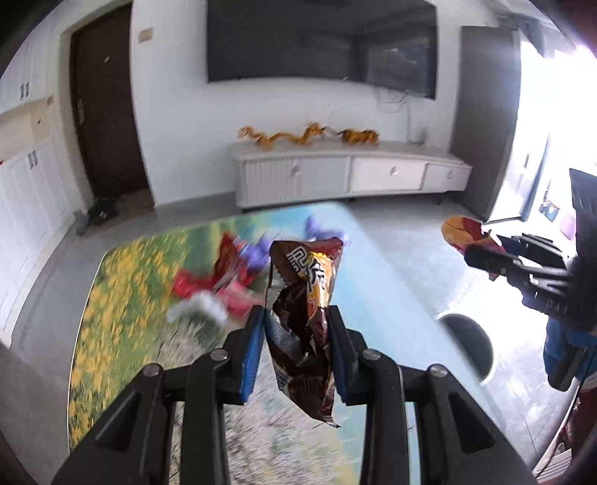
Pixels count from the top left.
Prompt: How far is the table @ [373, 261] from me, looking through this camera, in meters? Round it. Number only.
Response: 0.39

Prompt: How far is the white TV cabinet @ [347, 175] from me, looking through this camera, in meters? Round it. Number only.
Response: 1.24

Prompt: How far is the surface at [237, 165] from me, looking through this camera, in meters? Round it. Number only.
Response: 1.08

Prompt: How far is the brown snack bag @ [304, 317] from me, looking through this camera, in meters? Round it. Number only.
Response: 0.11

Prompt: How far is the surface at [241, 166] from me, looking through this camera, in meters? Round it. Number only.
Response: 1.07

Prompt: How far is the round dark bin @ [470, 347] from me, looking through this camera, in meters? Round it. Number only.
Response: 0.49

